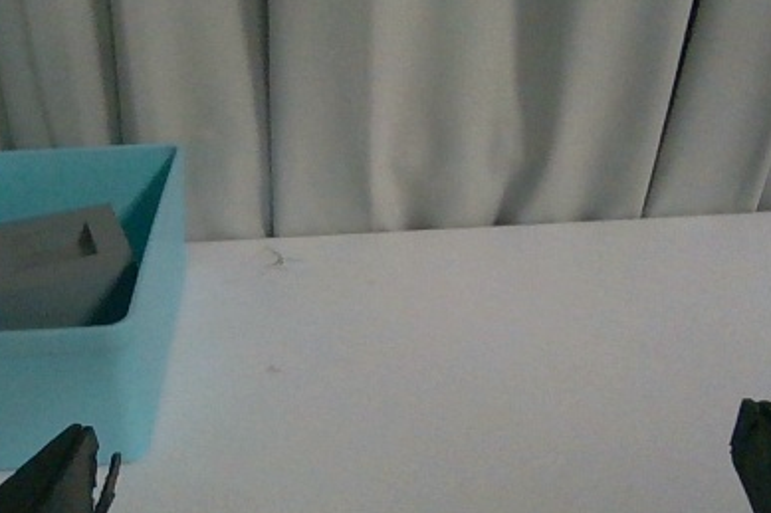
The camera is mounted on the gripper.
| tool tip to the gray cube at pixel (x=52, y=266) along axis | 33.4 cm |
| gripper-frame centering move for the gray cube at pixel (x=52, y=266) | Left: 17.1 cm, down: 17.5 cm |
